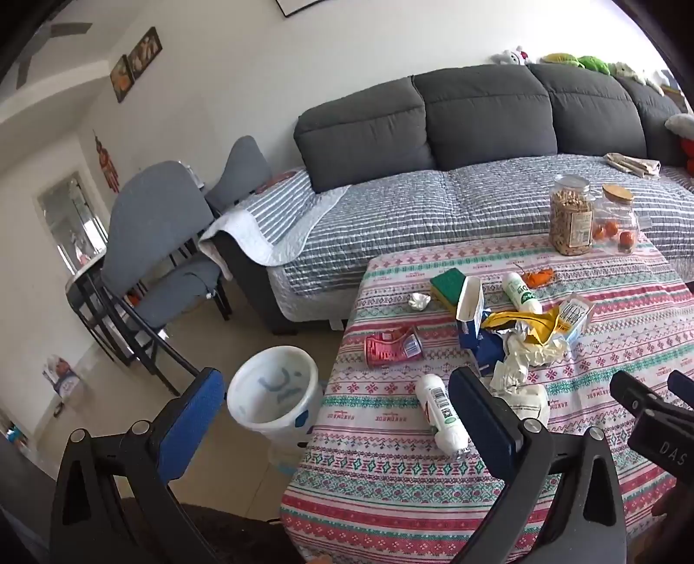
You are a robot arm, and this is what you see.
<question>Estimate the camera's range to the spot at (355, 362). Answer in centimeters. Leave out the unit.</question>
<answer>42.1</answer>
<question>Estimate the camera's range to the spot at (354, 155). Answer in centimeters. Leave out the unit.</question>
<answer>100.9</answer>
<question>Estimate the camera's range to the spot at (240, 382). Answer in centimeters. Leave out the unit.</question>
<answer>51.0</answer>
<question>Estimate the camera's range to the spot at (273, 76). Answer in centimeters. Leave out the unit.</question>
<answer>102.0</answer>
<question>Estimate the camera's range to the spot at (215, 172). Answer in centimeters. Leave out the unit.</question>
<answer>143.9</answer>
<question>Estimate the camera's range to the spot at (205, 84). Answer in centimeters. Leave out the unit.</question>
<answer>108.9</answer>
